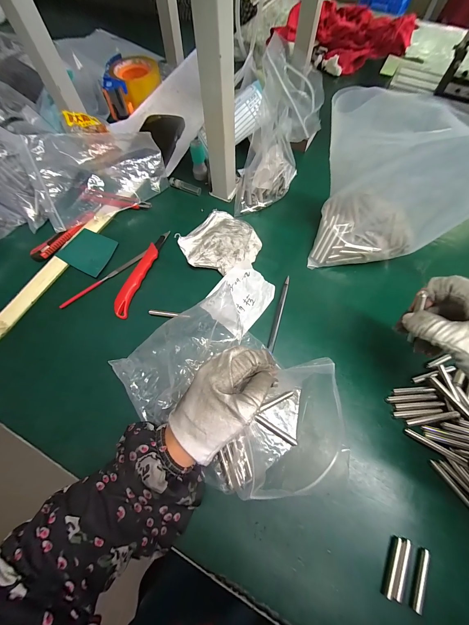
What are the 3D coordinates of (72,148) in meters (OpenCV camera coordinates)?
(-0.270, -0.273, 0.426)

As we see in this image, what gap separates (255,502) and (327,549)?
79 mm

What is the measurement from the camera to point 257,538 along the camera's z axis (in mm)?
259

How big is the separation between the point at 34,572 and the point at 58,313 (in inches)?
10.73

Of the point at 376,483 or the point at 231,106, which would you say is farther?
the point at 231,106

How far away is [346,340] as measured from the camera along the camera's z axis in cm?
34.2

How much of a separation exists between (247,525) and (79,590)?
0.496ft

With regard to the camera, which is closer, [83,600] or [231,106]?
[83,600]

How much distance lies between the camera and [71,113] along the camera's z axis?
17.17 inches

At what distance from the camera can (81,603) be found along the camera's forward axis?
20.9cm

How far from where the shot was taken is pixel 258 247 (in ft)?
1.259

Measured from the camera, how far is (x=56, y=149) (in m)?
0.417

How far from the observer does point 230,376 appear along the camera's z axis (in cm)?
23.0

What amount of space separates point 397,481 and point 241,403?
0.201 m

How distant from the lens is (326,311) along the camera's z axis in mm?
359

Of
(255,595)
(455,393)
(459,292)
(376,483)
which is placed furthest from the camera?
(455,393)

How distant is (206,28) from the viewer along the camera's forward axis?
0.810 ft

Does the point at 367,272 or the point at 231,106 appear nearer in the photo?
the point at 231,106

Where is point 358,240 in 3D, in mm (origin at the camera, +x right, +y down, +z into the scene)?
(174, -102, 360)

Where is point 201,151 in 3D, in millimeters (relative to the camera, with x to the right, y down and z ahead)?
(-56, -269, 427)

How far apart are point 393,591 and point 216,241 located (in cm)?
43.1

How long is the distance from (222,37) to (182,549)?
0.511m

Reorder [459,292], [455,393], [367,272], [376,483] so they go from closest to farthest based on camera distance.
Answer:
[459,292]
[376,483]
[455,393]
[367,272]
